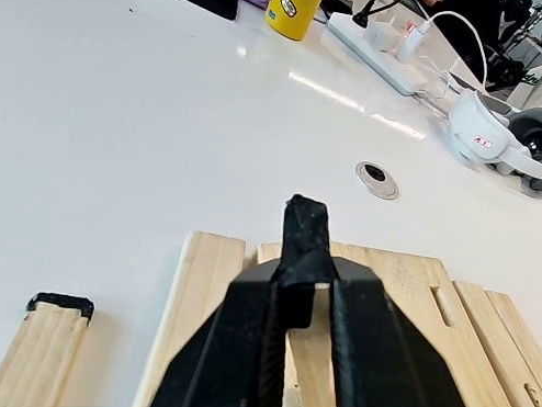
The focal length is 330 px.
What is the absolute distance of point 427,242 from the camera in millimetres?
343

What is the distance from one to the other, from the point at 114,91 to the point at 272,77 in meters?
0.211

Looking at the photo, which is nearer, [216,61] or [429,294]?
[429,294]

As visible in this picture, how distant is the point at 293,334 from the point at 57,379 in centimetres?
11.7

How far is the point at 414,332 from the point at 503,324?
28.7 cm

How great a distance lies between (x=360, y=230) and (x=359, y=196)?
0.050 meters

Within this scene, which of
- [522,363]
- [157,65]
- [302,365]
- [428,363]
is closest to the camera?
[428,363]

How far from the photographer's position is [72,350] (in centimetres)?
15.1

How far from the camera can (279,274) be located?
8.3cm

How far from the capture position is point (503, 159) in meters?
0.529

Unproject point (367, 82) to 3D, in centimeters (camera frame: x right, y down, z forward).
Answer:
(17.0, -21.0, 60.2)

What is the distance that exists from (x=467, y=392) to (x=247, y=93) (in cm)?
35.3

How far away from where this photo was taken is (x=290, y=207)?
10.0 centimetres

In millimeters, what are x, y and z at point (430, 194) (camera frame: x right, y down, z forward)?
(208, -12, 419)

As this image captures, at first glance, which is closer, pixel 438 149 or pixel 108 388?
pixel 108 388

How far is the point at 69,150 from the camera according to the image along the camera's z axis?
0.803 feet

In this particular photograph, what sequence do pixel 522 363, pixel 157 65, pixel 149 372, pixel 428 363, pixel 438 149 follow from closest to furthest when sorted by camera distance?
pixel 428 363 → pixel 149 372 → pixel 522 363 → pixel 157 65 → pixel 438 149

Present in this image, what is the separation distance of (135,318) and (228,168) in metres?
0.153

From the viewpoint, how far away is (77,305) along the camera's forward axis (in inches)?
6.60

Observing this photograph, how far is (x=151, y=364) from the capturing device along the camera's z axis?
153 mm

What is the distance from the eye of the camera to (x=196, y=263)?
0.196m

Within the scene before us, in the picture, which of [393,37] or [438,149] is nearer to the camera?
[438,149]

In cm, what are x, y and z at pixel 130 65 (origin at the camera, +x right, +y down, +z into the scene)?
(-12.8, -12.5, 34.0)
